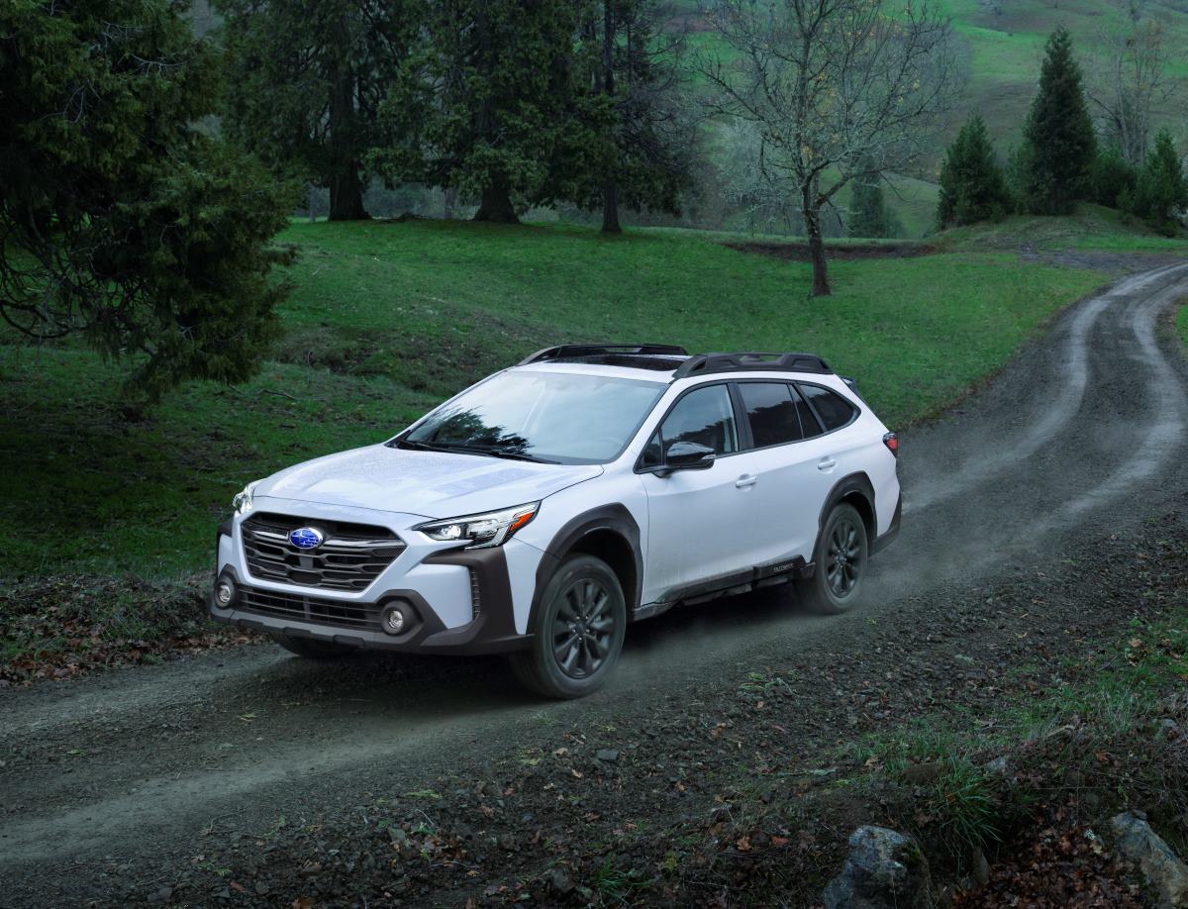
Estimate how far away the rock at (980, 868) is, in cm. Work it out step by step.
Endpoints: (980, 847), (980, 885)
True span ≈ 16.1 cm
Apparent span = 885 - 847 = 38 px
Focal length ≈ 1210 px
Depth = focal length · true span / apparent span = 1210 · 16.1 / 38 = 512.7 cm
